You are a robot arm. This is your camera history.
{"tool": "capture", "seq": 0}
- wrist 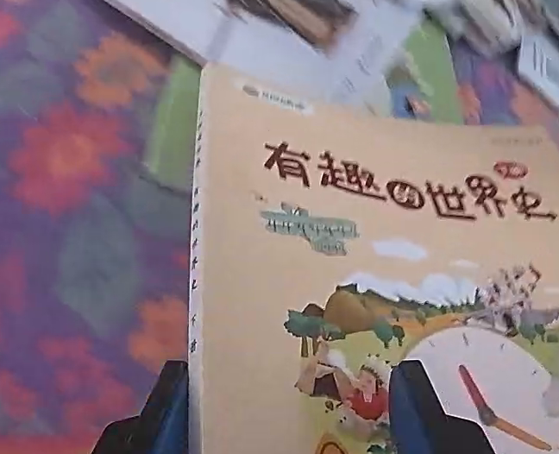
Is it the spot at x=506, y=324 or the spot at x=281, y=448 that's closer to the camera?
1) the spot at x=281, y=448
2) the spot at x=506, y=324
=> 1) the spot at x=281, y=448
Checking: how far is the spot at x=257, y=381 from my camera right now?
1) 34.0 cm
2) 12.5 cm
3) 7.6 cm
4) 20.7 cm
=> 2) 12.5 cm
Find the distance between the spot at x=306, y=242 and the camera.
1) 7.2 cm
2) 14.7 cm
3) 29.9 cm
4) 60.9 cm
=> 2) 14.7 cm
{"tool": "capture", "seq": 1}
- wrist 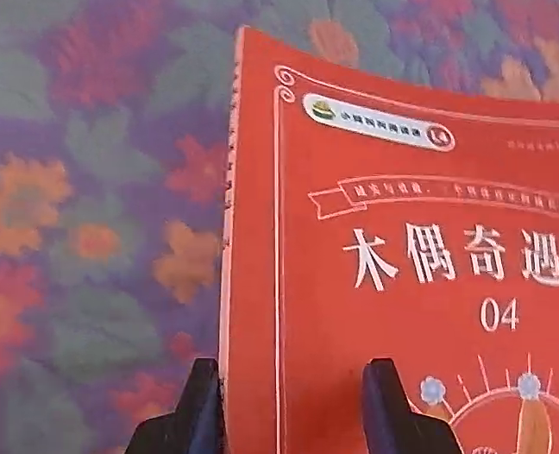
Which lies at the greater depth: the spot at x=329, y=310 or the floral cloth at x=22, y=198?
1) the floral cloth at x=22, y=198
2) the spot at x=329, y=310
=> 1) the floral cloth at x=22, y=198
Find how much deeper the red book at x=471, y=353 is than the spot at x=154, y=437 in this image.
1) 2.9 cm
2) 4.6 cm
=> 2) 4.6 cm
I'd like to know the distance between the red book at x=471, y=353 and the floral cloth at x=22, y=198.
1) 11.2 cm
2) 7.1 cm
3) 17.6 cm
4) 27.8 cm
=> 3) 17.6 cm
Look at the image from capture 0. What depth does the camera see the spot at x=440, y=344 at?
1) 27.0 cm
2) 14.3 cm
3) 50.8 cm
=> 2) 14.3 cm
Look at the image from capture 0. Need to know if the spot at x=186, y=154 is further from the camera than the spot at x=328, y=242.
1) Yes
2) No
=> 1) Yes
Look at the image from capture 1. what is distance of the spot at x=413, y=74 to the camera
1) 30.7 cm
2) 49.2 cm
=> 1) 30.7 cm
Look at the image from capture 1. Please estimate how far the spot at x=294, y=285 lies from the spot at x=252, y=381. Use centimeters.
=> 2.8 cm.
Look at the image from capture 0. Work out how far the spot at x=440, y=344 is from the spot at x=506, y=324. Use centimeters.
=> 2.7 cm.
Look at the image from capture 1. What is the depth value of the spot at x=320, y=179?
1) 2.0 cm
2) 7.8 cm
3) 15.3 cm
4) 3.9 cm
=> 3) 15.3 cm
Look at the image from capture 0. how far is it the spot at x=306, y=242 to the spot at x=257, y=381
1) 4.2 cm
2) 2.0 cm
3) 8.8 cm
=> 1) 4.2 cm
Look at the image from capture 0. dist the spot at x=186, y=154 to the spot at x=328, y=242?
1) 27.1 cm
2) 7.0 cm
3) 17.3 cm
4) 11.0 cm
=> 4) 11.0 cm
